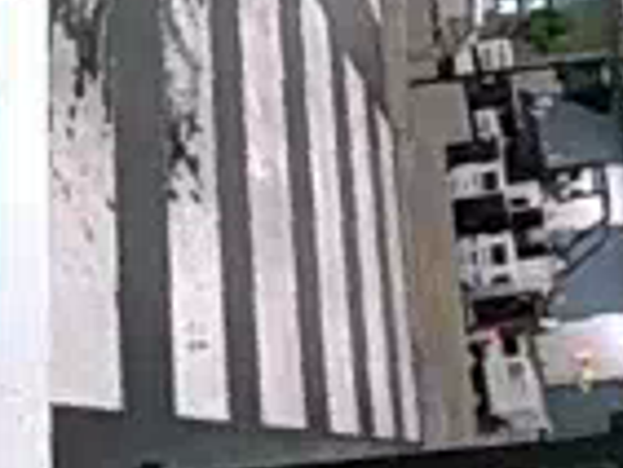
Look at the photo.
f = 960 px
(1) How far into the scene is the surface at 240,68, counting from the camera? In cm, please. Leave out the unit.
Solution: 356.2
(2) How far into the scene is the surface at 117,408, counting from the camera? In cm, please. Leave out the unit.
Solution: 231.2
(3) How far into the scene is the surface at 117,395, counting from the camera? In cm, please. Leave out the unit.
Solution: 232.1
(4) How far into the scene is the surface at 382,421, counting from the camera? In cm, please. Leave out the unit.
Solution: 532.7
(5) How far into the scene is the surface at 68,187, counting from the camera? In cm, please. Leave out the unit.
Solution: 222.6
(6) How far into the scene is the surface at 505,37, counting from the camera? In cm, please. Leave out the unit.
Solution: 755.8
